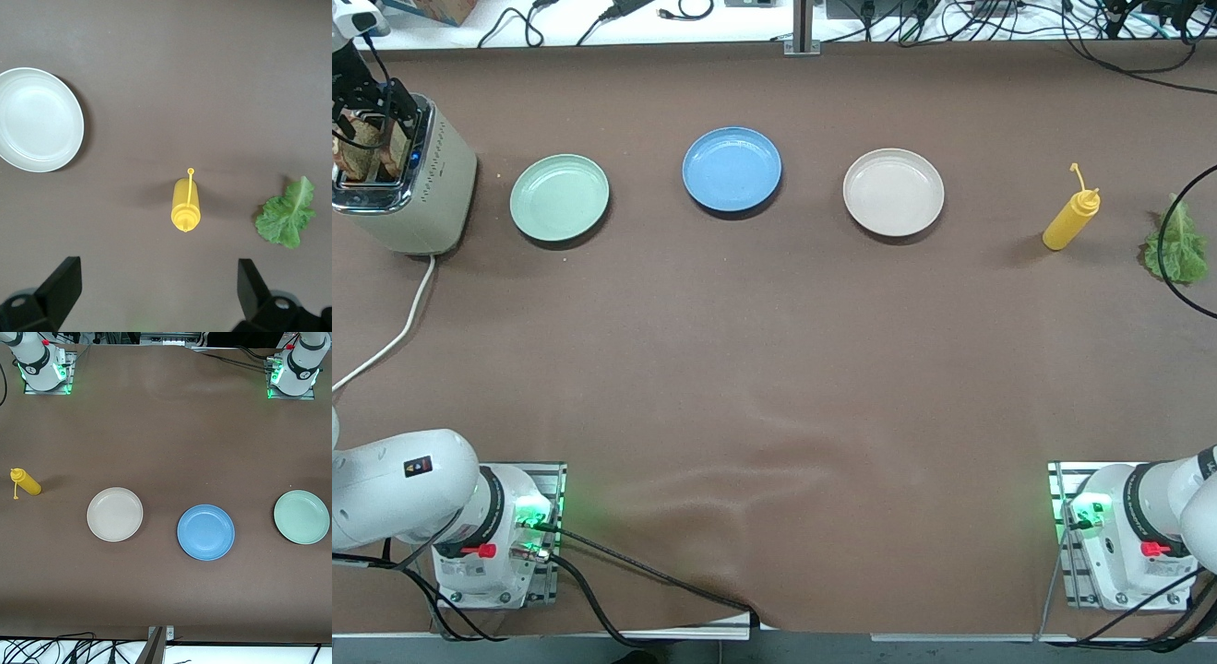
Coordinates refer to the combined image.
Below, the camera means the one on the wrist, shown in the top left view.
Query: 40 mm wide hole, the leaf at [285, 214] pass or not
Result: no
